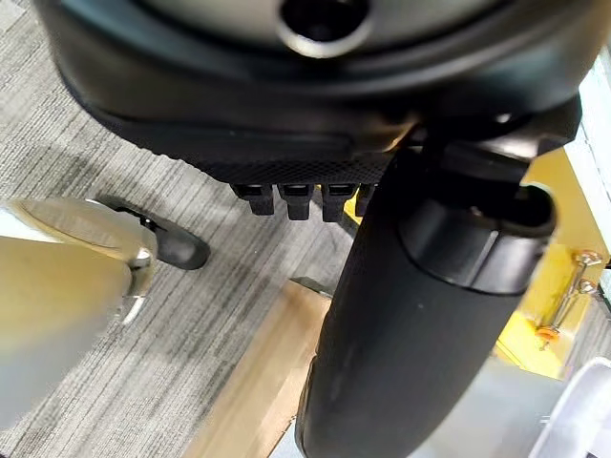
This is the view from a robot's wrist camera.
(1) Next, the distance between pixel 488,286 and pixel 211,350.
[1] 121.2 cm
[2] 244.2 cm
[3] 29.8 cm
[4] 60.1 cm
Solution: 4
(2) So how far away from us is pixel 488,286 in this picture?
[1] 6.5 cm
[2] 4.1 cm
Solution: 1
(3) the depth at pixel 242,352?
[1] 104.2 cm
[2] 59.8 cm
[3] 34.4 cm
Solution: 2
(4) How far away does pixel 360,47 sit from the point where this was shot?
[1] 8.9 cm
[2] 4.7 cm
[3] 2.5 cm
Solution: 2
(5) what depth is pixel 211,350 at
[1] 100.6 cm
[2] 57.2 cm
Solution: 2
